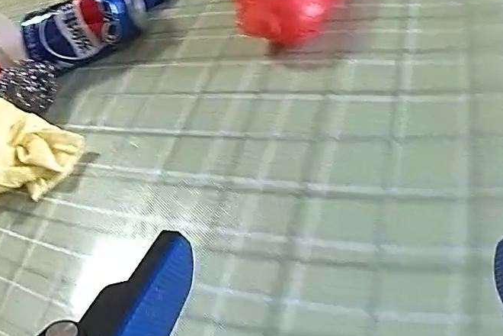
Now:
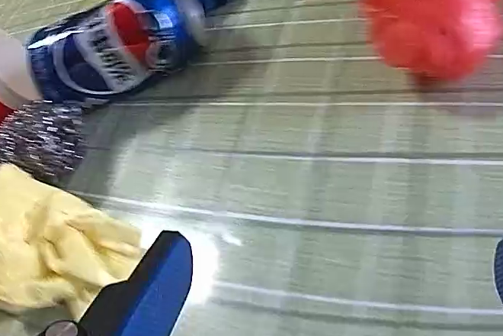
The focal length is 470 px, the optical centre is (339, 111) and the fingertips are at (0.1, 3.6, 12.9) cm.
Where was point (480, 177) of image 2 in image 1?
[296, 107]
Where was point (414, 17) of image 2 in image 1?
[263, 3]
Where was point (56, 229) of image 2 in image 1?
[27, 135]
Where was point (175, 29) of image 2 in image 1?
[121, 15]
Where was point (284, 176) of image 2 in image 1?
[176, 107]
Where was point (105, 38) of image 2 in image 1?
[74, 18]
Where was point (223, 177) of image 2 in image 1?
[139, 109]
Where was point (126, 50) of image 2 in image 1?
[87, 27]
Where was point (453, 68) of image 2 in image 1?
[286, 35]
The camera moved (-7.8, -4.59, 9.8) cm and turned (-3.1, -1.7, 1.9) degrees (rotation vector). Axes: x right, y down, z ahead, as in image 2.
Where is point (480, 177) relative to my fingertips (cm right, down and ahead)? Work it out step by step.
Match in image 1: (296, 107)
Lens distortion: small
With the camera's turn undone = (296, 107) rotated by (3.1, 1.7, -1.9) degrees = (309, 83)
Disparity in x = 309 - 480 = -171 px
Pixels from centre = 309 - 339 = -30 px
Depth = (focal length * move right - pixels from centre * move ahead) / disparity = (470 * (-7.8) - (-30) * 9.8) / (-171) = (-3666 - (-294)) / (-171) = -3372 / (-171) = 19.7 cm
Right of the camera ≈ 6.2 cm
Down from the camera ≈ 2.9 cm
From the fingertips = (right, down, depth) - fingertips = (6.2, 2.9, 19.7) - (0.1, 3.6, 12.9) = (6.1, -0.7, 6.8) cm
Would closing now pinch that exact spot? no
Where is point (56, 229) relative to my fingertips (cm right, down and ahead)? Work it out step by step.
Match in image 1: (27, 135)
Lens distortion: too large to triangulate
Estimated depth ≈ 18.5 cm
Right of the camera ≈ -13.2 cm
Down from the camera ≈ 5.5 cm
From the fingertips = (right, down, depth) - fingertips = (-13.2, 5.5, 18.5) - (0.1, 3.6, 12.9) = (-13.3, 1.9, 5.6) cm
Would closing now pinch that exact spot? no
